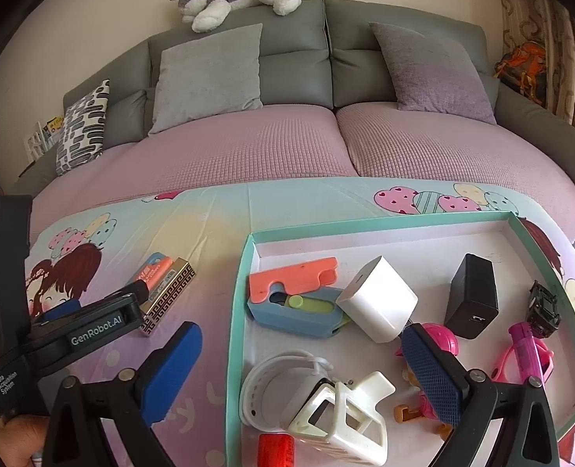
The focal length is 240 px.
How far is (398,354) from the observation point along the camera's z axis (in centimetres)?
13.1

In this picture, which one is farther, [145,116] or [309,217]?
[145,116]

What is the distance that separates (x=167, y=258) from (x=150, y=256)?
0.027 meters

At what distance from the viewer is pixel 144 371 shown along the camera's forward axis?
0.065 m

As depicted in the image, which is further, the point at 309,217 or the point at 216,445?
the point at 309,217

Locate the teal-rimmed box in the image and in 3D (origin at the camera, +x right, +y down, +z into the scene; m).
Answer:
(241, 290), at (-0.035, 0.042, 0.173)

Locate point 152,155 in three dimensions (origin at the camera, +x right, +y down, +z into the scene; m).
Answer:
(-0.344, -0.206, 0.523)

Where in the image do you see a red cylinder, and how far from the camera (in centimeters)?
(276, 458), 8.4 centimeters

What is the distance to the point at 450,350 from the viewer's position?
0.102m

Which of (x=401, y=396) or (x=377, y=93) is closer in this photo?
(x=401, y=396)

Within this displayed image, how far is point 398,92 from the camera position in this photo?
59.5cm

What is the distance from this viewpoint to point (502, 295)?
0.487ft

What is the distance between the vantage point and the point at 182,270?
20.6 centimetres

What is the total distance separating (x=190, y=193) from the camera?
344mm

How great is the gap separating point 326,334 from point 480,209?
255 mm

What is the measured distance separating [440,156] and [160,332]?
0.495 metres

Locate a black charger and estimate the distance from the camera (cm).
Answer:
[471,298], 11.8 cm

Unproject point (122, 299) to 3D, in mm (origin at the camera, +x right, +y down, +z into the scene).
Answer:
(-98, 36, 113)

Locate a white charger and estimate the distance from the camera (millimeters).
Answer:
[378,302], 135 millimeters

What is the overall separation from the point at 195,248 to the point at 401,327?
0.211 meters

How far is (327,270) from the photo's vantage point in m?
0.181
